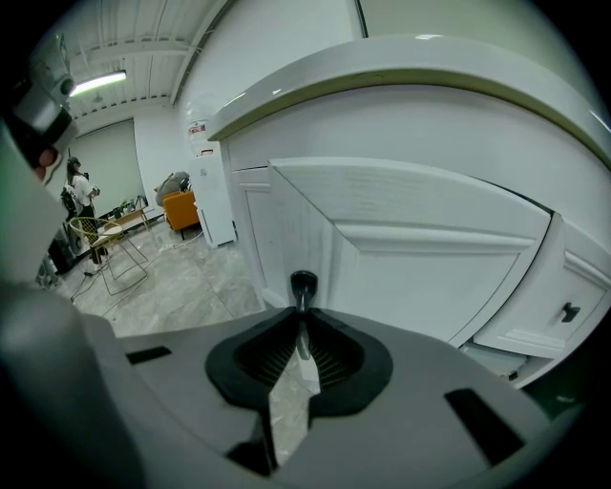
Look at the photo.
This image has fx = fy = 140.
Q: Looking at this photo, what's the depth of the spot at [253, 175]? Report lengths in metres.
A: 0.294 m.
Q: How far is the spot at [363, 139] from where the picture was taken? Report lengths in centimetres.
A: 14.4 cm.
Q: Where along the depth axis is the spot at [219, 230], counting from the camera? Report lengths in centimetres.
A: 129.0 cm.
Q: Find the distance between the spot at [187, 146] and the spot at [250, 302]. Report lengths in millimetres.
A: 1429 mm.
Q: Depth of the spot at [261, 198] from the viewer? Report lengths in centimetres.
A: 31.5 cm.
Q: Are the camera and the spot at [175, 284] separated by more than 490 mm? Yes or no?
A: Yes.
